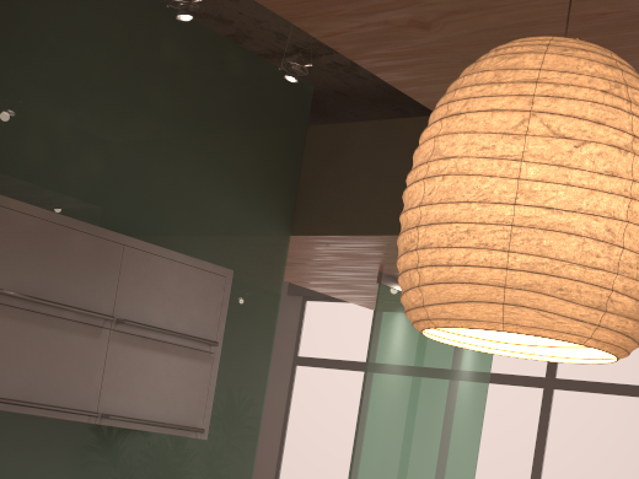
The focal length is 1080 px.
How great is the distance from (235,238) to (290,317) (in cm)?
628

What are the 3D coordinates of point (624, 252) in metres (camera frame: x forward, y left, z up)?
(1.46, -0.41, -0.02)

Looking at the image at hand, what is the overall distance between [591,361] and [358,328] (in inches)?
365

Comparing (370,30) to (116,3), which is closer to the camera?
(370,30)

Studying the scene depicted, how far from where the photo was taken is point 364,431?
614cm

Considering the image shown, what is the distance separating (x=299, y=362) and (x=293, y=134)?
594 cm

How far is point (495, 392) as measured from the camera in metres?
9.70

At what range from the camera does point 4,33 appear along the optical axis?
14.6ft

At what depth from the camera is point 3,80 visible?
175 inches

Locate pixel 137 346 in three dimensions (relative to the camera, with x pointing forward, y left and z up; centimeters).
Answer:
(440, 73, -43)

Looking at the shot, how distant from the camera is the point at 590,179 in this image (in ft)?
4.77

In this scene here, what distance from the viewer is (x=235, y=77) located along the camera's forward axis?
5.37m

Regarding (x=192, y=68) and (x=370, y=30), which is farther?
(x=192, y=68)

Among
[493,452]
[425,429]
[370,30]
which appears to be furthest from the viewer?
[493,452]

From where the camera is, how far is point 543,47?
1.57m

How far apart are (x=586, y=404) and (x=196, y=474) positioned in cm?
491

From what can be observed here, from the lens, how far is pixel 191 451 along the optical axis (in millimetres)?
5102

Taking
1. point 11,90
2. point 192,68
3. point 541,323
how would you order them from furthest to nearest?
point 192,68 > point 11,90 > point 541,323

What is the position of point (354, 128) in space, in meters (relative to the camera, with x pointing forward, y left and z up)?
(5.54, -0.18, 0.54)

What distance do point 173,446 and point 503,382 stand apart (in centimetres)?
521

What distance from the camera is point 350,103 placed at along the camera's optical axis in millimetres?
5948

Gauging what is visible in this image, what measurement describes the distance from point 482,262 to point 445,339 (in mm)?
307

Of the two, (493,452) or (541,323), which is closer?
(541,323)
